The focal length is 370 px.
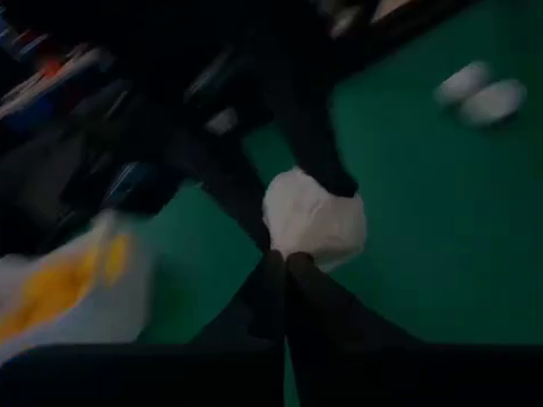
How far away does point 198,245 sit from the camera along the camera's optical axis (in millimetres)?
401

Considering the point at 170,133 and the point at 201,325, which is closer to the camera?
the point at 170,133

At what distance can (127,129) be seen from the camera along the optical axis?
160 mm

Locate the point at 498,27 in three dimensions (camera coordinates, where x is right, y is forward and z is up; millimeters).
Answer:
(255, 419, 198)

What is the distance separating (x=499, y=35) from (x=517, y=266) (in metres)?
0.29

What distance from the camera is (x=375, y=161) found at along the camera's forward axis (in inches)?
14.30

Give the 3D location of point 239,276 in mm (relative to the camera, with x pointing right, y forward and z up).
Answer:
(-30, 343, -69)

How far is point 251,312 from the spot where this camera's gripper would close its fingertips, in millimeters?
43

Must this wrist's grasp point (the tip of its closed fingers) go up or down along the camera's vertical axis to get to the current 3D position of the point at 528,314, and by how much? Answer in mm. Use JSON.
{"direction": "down", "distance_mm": 45}

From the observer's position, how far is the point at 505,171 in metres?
0.29

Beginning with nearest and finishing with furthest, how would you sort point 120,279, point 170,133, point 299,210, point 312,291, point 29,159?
point 312,291 < point 299,210 < point 170,133 < point 120,279 < point 29,159

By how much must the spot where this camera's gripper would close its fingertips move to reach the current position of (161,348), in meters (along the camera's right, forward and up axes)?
(-0.017, -0.075, 0.006)

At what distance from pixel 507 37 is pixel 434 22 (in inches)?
4.21

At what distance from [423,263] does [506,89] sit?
0.552ft

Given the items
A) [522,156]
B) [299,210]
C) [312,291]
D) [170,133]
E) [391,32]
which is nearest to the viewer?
[312,291]

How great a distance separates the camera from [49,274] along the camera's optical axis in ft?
1.31

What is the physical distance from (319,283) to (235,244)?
29.6 centimetres

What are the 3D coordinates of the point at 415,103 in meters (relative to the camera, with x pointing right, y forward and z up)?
(0.153, 0.395, 0.106)

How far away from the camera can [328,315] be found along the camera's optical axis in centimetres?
6.8

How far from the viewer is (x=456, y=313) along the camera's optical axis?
0.775 ft

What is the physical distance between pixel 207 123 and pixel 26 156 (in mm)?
4217

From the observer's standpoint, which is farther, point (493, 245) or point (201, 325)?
point (201, 325)

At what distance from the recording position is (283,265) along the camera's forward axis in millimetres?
95

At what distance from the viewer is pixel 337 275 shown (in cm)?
29.6

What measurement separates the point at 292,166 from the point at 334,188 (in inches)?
11.55

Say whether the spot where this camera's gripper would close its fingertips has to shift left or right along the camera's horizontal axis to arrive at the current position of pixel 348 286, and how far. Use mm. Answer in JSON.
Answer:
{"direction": "right", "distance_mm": 53}

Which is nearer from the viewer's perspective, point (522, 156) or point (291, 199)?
point (291, 199)
